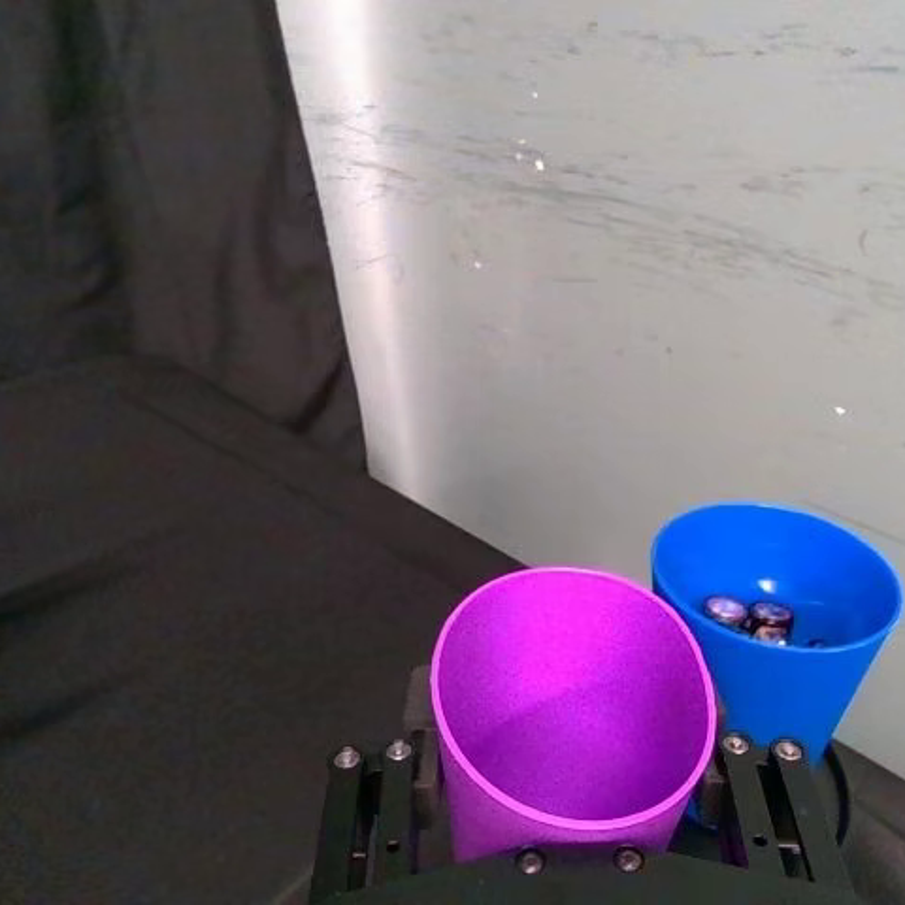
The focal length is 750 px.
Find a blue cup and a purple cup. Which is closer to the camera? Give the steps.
Blue cup: pixel (743, 551), depth ≈ 22.5 cm
Purple cup: pixel (572, 687), depth ≈ 17.0 cm
Compare the depths: 17.0 < 22.5
Closer to the camera: purple cup
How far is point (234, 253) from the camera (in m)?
0.785
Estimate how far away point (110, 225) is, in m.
0.719
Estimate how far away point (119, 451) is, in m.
0.585
